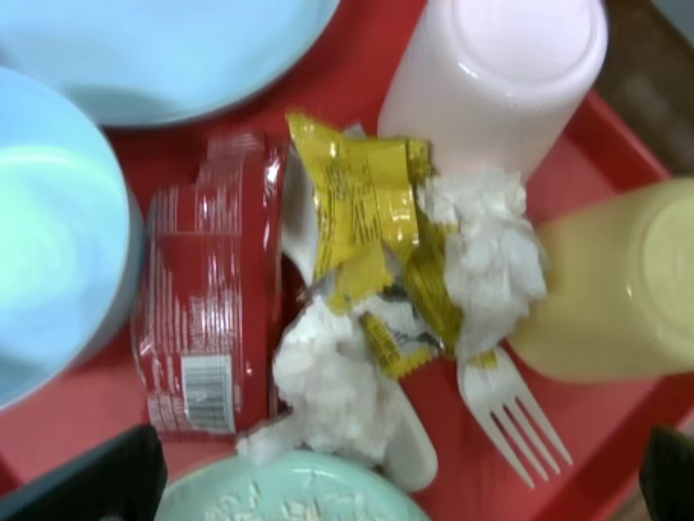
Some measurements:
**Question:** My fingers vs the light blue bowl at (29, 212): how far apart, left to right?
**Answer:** Roughly 0.149 metres left.

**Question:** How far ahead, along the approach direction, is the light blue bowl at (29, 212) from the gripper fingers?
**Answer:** The light blue bowl at (29, 212) is 0.114 metres ahead.

